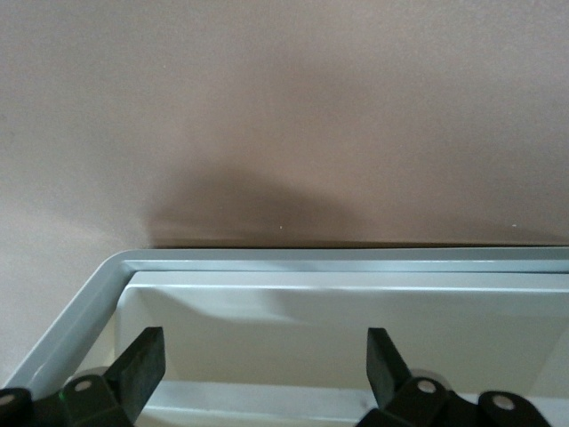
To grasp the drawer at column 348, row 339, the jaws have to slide right.
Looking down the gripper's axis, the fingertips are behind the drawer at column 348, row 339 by 39 mm.
